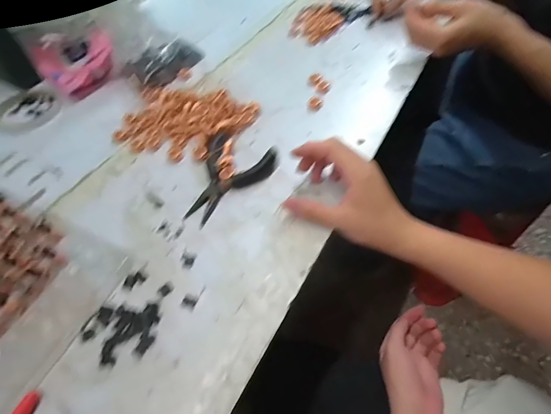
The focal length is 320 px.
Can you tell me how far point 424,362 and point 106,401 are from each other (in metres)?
0.370

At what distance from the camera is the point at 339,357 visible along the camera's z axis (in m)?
0.712

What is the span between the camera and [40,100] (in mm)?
486

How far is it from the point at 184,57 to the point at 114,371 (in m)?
0.449

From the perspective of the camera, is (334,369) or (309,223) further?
(334,369)

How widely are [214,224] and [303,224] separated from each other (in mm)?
96

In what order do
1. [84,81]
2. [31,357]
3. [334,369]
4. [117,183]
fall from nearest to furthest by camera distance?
1. [31,357]
2. [117,183]
3. [84,81]
4. [334,369]

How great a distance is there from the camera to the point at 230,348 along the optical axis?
0.271 metres

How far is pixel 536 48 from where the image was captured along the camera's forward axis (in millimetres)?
416

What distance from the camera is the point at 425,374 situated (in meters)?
0.394

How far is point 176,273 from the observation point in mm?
313

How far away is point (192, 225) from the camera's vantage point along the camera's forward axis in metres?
0.344

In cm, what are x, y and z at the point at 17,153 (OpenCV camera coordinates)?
(-34.7, -7.2, 42.7)

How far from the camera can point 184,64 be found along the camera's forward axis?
1.681 feet

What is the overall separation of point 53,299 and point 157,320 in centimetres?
10.5

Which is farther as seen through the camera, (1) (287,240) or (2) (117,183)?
(2) (117,183)

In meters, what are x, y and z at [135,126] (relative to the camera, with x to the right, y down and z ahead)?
(-0.191, -0.110, 0.433)

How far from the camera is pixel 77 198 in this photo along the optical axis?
36.8cm

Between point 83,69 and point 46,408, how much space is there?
0.439 metres

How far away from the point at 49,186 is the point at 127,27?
286 millimetres

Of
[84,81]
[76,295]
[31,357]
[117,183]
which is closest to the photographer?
[31,357]

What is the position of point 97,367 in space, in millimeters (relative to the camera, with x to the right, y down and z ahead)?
(-149, 135, 267)

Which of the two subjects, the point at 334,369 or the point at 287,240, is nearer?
the point at 287,240
